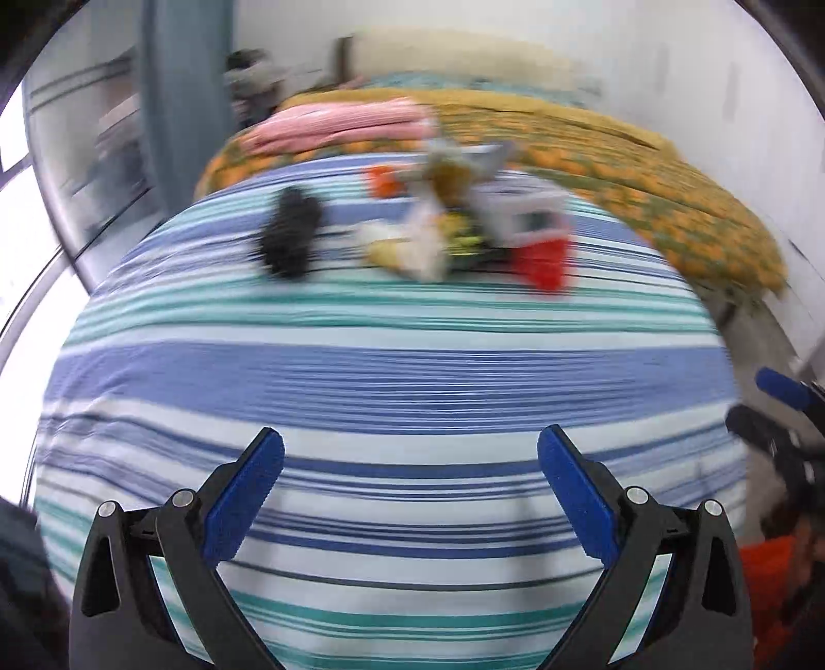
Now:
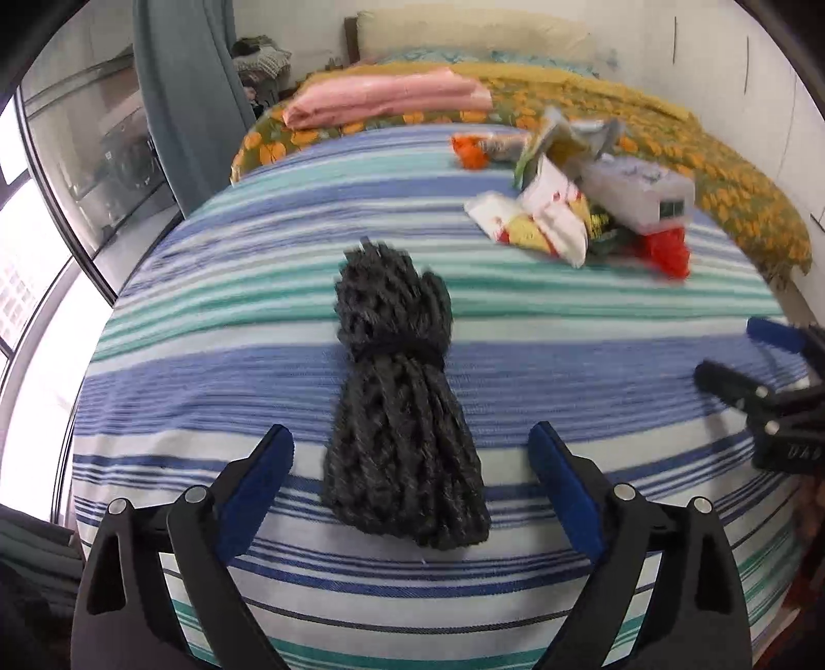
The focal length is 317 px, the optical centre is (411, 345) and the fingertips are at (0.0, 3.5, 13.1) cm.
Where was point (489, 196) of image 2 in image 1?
[376, 222]
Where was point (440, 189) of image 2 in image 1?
[347, 216]
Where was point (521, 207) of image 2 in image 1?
[401, 230]
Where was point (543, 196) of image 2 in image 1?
[420, 219]
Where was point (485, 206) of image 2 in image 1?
[369, 231]
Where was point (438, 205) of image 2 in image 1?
[340, 230]
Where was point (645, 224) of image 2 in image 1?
[507, 239]
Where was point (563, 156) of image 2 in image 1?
[446, 179]
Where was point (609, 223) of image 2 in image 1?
[484, 241]
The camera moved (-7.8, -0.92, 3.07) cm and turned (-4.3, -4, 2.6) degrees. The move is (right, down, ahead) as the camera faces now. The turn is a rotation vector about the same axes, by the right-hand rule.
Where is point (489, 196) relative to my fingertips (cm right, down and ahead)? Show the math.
Match in image 1: (376, 222)
Lens distortion: too large to triangulate
Depth ≈ 21.1 cm
Right of the camera ≈ 5.8 cm
Down from the camera ≈ -11.0 cm
From the fingertips = (right, down, depth) − fingertips = (5.8, -11.0, 21.1) − (0.0, 3.5, 13.1) = (5.8, -14.5, 8.0) cm
If I closed now, would that point be between the fingertips? no
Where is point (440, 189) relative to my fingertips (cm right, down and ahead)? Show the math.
Match in image 1: (347, 216)
Lens distortion: too large to triangulate
Depth ≈ 24.9 cm
Right of the camera ≈ 2.4 cm
Down from the camera ≈ -13.5 cm
From the fingertips = (right, down, depth) − fingertips = (2.4, -13.5, 24.9) − (0.0, 3.5, 13.1) = (2.4, -17.0, 11.8) cm
If I closed now, would that point be between the fingertips? no
